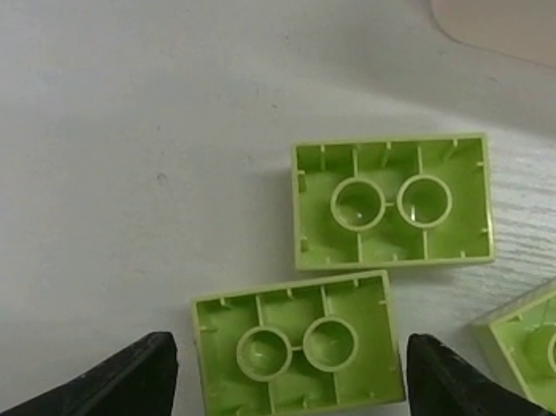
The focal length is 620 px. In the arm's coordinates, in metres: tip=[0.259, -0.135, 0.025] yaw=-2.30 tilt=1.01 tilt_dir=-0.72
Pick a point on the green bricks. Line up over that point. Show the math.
Green bricks: pixel (393, 202)
Going straight down, the gripper lands at: (298, 348)
Gap right in the image ≈ 0.022 m
Gap up in the image ≈ 0.035 m
Image right, in the arm's axes = (cos(yaw), sin(yaw)) = (cos(-2.30), sin(-2.30)) = (-0.666, -0.746)
Image up, in the arm's axes = (-sin(yaw), cos(yaw)) = (0.746, -0.666)
Move = gap right × image right + gap up × image up = 0.022 × (-0.666, -0.746) + 0.035 × (0.746, -0.666) = (0.011, -0.040) m
Target = tip + move = (0.259, -0.135) + (0.011, -0.040) = (0.270, -0.175) m
Distance to move = √(0.011² + (-0.040)²) = 0.041 m
Lined up before moving (within 0.02 m)? 0.041 ≥ 0.02, so no
